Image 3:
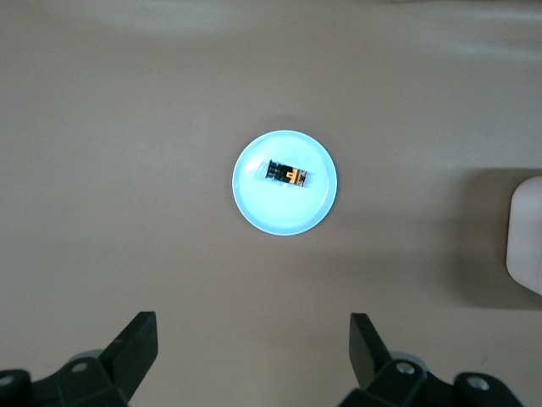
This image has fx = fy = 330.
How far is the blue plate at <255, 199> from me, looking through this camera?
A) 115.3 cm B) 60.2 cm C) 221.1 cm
B
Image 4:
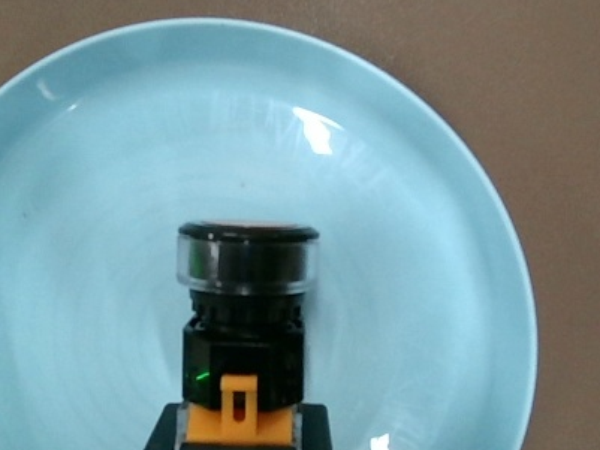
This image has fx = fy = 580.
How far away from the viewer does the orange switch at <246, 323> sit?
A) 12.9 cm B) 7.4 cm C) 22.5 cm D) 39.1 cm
A
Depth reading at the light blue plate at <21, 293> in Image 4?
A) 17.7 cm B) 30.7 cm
A
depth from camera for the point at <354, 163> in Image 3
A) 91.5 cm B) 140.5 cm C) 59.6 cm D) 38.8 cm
C
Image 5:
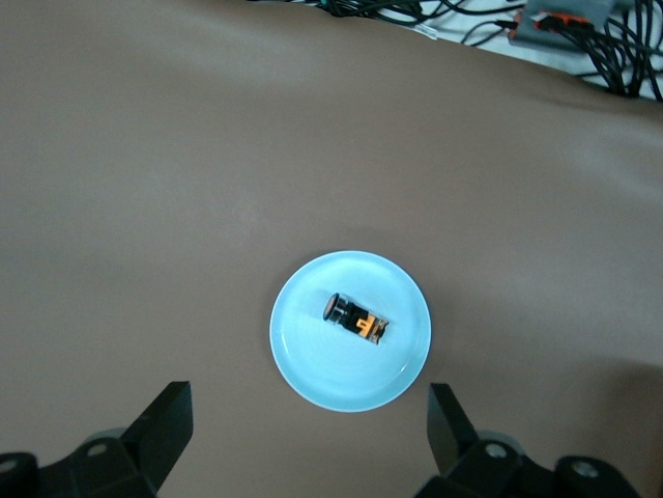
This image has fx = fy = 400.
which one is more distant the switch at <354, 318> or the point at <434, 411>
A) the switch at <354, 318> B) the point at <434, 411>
A
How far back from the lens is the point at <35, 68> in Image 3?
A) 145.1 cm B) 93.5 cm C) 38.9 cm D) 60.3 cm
D
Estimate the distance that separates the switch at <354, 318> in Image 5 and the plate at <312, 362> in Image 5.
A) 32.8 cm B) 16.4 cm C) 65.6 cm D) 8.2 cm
D
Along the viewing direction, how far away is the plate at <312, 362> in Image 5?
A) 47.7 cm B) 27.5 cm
A
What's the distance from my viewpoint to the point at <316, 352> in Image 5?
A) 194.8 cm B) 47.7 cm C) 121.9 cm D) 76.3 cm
B
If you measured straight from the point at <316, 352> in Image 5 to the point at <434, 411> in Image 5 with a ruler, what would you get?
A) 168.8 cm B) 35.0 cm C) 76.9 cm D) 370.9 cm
B
